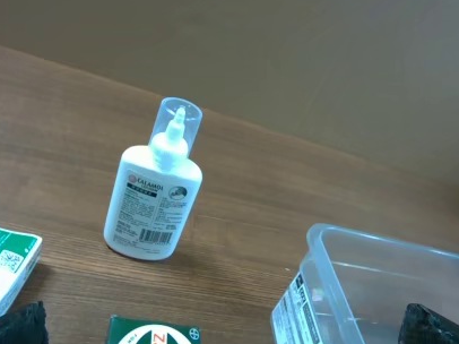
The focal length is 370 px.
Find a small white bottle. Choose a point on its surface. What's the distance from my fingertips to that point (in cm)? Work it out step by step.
Where the fingertips would meet: at (222, 322), depth ≈ 9.5 cm
Small white bottle: at (158, 181), depth ≈ 26.4 cm
Ahead = object depth − fingertip depth = 26.4 − 9.5 = 16.9 cm
Right of the fingertips ≈ -4.8 cm
Down from the fingertips ≈ -4.1 cm
Total distance = √(ahead² + right² + down²) = √(16.9² + (-4.8)² + (-4.1)²) = 18.0 cm
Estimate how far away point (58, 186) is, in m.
0.346
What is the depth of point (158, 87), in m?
0.579
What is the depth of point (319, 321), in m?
0.238
